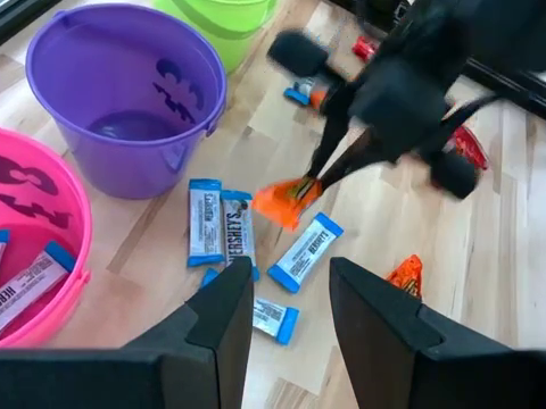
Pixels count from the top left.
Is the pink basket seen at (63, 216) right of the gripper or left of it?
left
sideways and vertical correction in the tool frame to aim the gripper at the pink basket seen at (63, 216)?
left: 166 mm; down: 50 mm
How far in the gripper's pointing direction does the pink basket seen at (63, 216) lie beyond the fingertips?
173 mm
